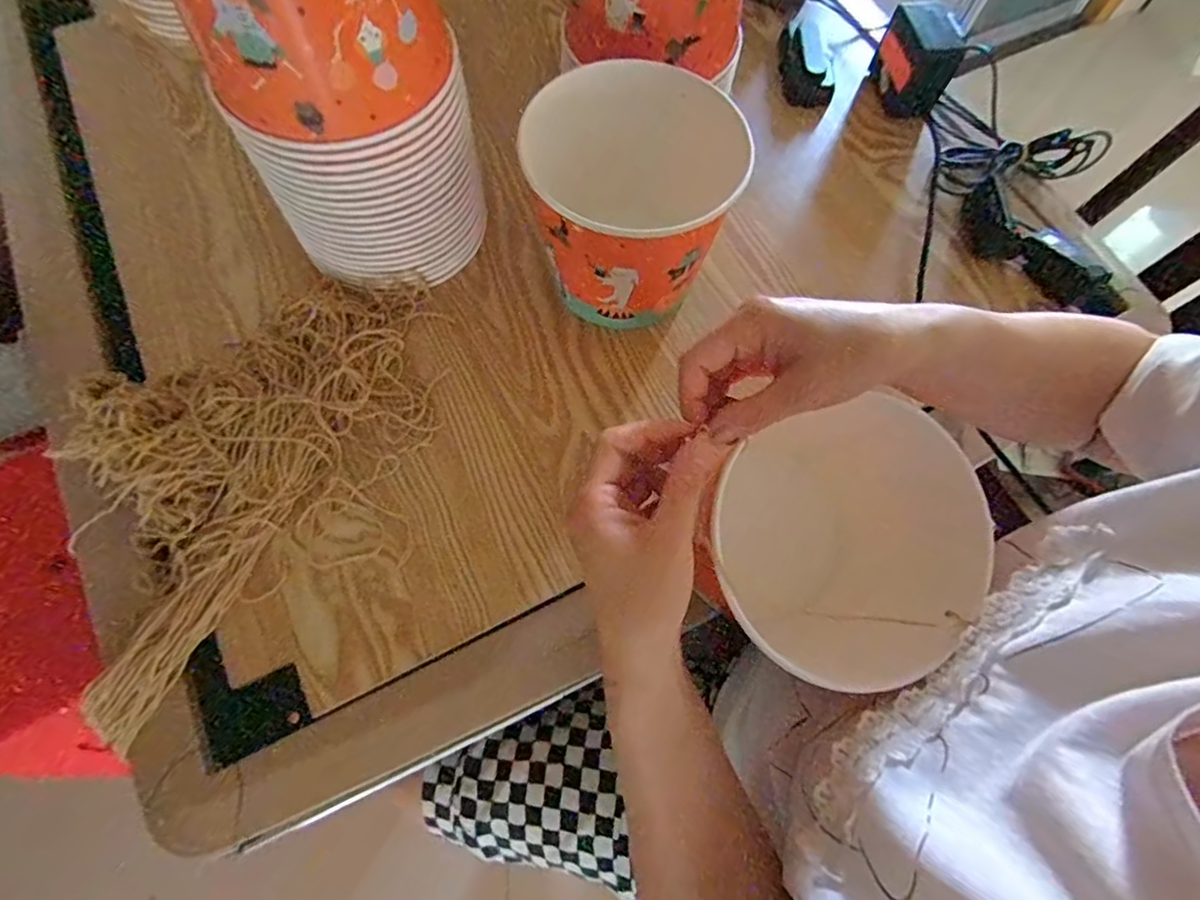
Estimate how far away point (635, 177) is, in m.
0.390
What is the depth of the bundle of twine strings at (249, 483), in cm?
42.3
